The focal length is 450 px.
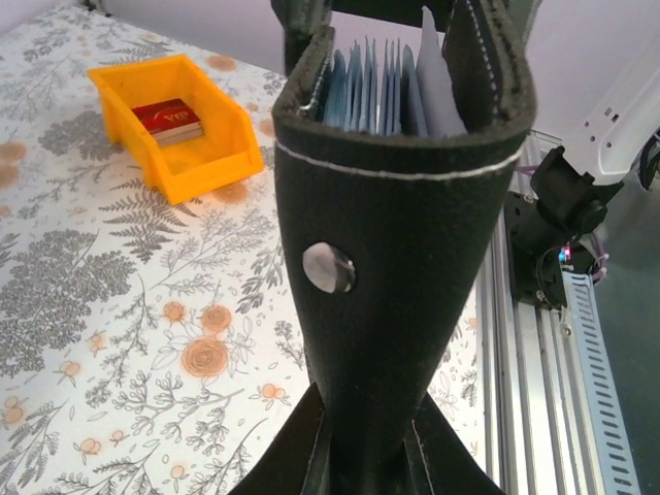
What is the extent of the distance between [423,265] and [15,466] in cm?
39.9

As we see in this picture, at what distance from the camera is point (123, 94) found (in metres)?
0.547

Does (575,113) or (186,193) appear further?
(575,113)

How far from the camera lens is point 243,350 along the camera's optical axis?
422mm

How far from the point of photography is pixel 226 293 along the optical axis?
1.498ft

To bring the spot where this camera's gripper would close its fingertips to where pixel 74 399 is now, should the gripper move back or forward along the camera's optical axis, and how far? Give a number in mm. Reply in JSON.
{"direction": "forward", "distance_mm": 272}

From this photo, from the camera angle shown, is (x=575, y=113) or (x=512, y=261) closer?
(x=512, y=261)

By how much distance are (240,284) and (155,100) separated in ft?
0.931

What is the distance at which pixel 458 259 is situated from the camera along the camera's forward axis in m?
0.048

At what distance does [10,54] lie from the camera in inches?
24.46

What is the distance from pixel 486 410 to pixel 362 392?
0.422m

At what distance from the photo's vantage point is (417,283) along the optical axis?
4.9 cm

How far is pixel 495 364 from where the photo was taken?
46.8 cm

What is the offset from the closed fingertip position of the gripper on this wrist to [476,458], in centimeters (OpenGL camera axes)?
(12.7, -15.9, -30.5)

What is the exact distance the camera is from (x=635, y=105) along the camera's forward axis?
0.400 m

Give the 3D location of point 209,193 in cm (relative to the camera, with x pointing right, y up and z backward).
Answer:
(-14.1, 6.4, -53.8)

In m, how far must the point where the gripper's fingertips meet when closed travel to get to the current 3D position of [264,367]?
0.336

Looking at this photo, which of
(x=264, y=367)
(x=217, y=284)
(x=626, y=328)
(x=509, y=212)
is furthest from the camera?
(x=509, y=212)

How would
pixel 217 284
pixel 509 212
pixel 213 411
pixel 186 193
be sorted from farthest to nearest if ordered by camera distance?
1. pixel 509 212
2. pixel 186 193
3. pixel 217 284
4. pixel 213 411

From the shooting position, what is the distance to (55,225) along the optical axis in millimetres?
466

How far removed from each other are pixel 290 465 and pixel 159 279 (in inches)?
16.61

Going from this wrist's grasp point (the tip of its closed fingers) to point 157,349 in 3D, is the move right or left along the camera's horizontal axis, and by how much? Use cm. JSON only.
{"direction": "left", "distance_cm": 16.1}

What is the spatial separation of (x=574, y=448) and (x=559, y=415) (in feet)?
0.107

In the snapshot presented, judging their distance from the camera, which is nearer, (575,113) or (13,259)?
(13,259)

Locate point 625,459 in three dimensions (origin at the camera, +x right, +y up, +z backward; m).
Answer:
(0.293, -0.210, -0.420)

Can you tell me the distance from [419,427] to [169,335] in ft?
1.262

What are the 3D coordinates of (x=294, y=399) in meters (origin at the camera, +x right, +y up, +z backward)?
(-0.031, -0.135, -0.401)
